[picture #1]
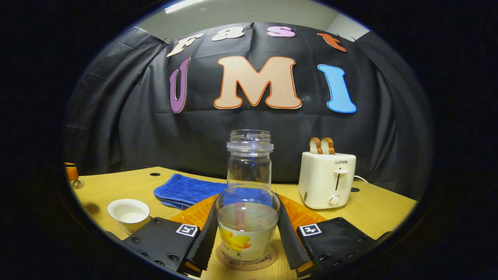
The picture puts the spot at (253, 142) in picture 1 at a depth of 0.10 metres.
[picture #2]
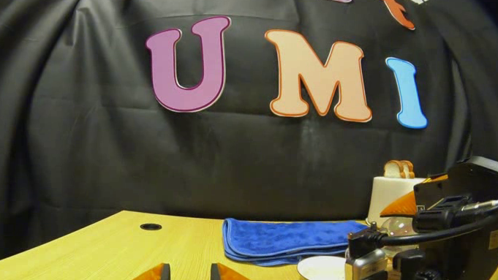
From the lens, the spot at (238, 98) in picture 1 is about 0.43 metres away.
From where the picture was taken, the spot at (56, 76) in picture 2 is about 0.49 metres away.
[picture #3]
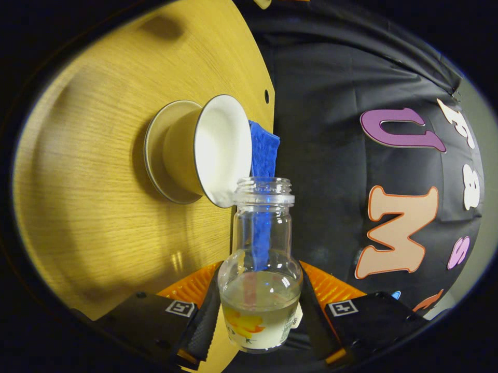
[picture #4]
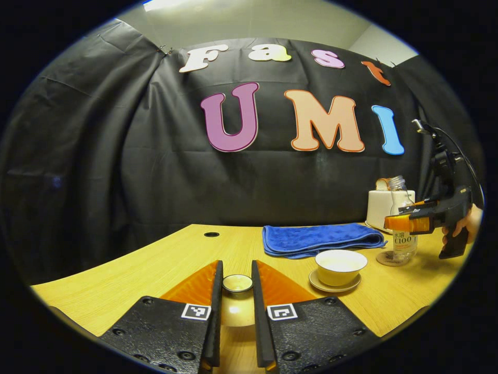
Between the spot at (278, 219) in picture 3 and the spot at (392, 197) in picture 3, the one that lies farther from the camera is the spot at (392, 197) in picture 3.
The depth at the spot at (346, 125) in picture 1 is 0.38 metres.
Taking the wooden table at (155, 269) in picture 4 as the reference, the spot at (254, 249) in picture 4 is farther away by 0.17 metres.
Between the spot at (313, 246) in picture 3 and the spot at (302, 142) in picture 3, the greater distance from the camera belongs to the spot at (302, 142) in picture 3.
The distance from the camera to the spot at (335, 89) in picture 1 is 0.35 metres.
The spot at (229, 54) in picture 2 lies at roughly 0.67 metres from the camera.
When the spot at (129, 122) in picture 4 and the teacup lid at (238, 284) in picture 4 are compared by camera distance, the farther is the spot at (129, 122) in picture 4.
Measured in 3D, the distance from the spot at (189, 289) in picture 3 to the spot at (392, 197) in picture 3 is 0.60 metres.
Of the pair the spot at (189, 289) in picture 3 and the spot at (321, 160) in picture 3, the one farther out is the spot at (321, 160) in picture 3.
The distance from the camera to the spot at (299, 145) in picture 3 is 0.55 metres.
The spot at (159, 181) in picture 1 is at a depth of 0.38 metres.
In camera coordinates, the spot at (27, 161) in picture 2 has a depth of 0.41 metres.
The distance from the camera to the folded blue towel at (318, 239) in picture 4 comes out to 0.39 metres.
